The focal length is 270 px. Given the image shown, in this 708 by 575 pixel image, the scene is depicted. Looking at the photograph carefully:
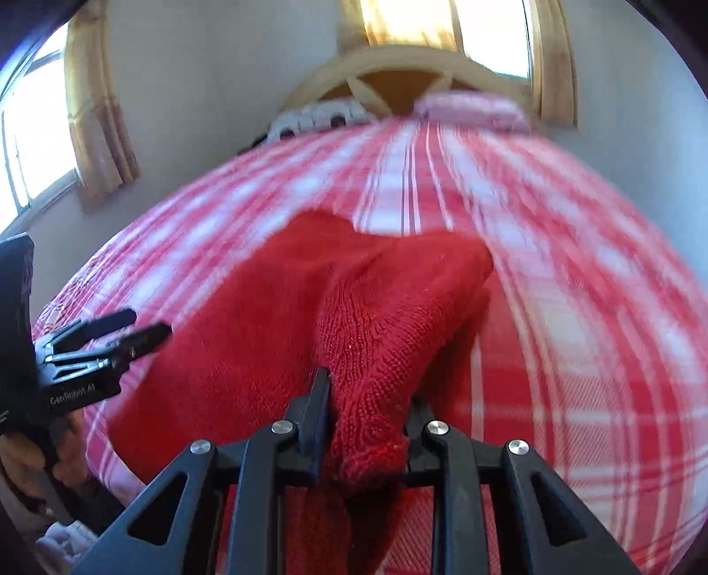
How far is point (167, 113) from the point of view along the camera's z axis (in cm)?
113.7

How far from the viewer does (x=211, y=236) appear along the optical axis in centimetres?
39.4

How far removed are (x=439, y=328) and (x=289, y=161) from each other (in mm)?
783

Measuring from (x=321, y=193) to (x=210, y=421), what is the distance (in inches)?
16.64

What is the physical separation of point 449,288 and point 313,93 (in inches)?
76.35

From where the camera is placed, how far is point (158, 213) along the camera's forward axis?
0.599 m

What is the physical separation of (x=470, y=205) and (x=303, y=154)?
24.74 inches

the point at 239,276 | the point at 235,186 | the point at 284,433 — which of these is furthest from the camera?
the point at 235,186

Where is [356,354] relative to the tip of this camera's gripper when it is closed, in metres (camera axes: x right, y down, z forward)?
(-0.001, -0.017, -0.024)

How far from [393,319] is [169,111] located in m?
2.102

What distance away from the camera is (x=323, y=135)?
105.9cm

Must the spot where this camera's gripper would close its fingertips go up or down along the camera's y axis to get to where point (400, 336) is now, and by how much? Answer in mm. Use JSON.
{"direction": "up", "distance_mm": 24}

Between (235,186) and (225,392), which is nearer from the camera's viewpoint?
(225,392)

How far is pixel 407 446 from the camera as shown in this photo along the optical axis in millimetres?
72

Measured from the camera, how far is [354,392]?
0.091m

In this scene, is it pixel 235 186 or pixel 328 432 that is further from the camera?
pixel 235 186

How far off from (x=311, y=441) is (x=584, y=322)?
8.97 inches

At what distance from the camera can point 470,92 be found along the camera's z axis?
1.148 meters

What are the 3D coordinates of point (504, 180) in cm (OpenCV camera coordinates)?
(29.5, -24.8, 44.3)

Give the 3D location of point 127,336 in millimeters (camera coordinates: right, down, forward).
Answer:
(-147, 20, 127)

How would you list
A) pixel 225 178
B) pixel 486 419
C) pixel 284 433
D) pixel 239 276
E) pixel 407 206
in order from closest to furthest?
1. pixel 284 433
2. pixel 486 419
3. pixel 239 276
4. pixel 407 206
5. pixel 225 178

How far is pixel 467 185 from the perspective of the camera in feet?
1.383

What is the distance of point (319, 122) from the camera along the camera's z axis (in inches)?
45.61

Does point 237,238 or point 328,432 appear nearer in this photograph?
point 328,432

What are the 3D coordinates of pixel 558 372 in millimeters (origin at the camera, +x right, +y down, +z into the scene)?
(138, 46, 144)

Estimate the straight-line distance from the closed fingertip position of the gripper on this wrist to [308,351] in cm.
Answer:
3.0

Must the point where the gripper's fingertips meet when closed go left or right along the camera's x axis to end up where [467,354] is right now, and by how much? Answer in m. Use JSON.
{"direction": "right", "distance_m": 0.072}
